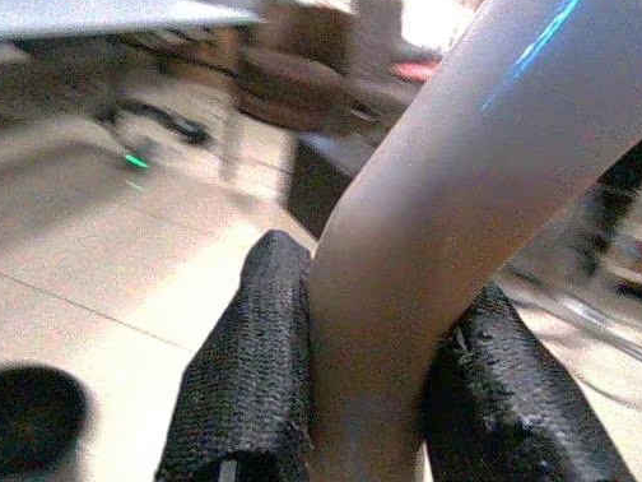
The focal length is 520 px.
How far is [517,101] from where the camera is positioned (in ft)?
0.198

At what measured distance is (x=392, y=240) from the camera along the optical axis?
0.065m

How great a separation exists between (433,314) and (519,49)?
34mm

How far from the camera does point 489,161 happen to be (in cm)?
6.1

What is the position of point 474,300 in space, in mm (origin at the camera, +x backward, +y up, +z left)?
(-72, -8, -21)

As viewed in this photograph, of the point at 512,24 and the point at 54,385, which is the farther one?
the point at 54,385

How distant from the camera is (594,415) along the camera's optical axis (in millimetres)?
62

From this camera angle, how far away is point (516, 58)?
0.199 ft

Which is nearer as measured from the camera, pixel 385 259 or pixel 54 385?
pixel 385 259

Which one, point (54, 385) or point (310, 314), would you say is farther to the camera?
point (54, 385)

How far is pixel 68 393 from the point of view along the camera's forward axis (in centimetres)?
80.5

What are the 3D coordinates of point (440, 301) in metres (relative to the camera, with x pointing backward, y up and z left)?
(-0.066, -0.008, -0.015)

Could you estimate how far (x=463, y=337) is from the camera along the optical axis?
68 mm

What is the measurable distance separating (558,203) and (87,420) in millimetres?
856

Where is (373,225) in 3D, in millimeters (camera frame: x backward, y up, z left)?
(-66, 2, -7)

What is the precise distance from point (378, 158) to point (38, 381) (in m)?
0.891

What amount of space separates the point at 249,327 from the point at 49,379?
0.872 m

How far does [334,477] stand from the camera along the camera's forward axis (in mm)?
81

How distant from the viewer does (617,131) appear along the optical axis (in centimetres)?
6.2
